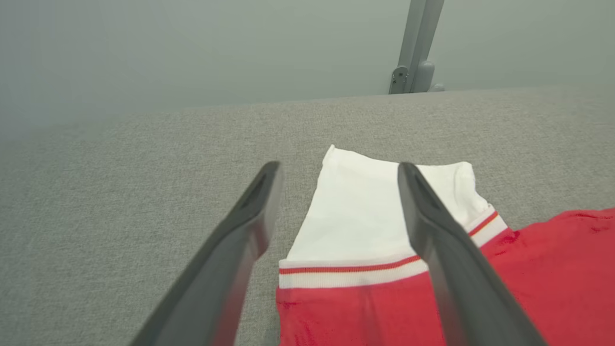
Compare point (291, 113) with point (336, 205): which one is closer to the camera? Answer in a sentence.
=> Point (336, 205) sits closer.
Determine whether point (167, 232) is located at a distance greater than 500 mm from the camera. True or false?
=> False
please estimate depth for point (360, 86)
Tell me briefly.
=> Roughly 572 mm from the viewpoint.
